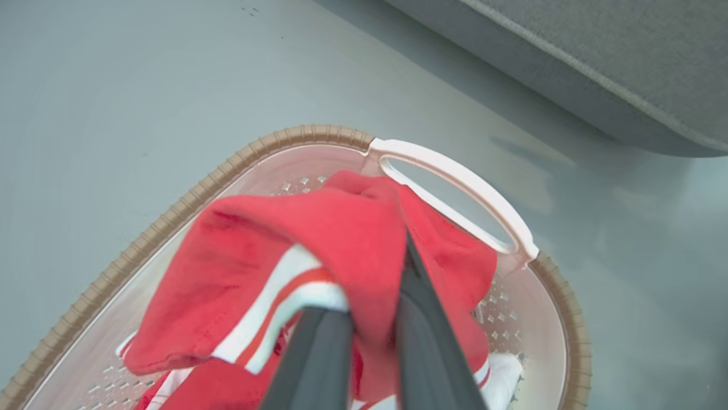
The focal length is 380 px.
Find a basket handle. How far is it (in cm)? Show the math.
Location: (387, 150)
Edges: (370, 143), (532, 239)
Size in pixels = sqrt((532 - 370)^2 + (239 - 143)^2) = 188 px
Real size ≈ 10.8 cm
Distance = focal length * real size / size in pixels = 380 * 10.8 / 188 = 21.8 cm
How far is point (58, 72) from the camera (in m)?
0.39
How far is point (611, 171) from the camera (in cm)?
41.9
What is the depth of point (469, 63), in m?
0.45
